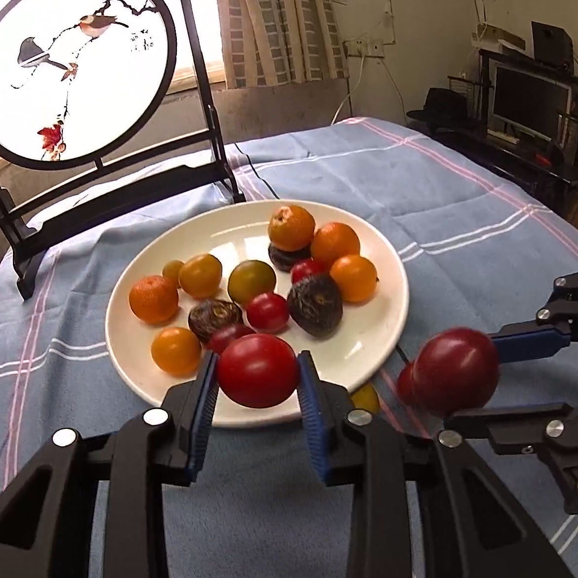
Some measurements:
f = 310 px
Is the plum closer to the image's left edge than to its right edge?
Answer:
no
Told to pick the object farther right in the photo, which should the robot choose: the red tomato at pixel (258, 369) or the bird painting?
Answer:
the red tomato
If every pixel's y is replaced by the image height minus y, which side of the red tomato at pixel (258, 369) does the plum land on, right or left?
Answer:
right
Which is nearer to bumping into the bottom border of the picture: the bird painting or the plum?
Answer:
the plum
